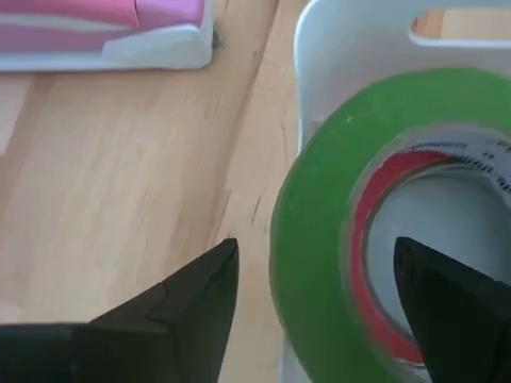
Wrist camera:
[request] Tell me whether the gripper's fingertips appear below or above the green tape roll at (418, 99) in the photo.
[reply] below
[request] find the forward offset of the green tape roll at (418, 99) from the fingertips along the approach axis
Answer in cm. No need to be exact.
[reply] 2
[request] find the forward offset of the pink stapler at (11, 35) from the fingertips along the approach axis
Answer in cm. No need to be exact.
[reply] 10
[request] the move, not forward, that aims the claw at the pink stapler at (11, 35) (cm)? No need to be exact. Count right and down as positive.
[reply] [-15, -7]
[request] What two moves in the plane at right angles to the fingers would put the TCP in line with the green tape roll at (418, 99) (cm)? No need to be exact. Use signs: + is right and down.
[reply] [3, -5]
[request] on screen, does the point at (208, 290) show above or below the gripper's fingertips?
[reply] below
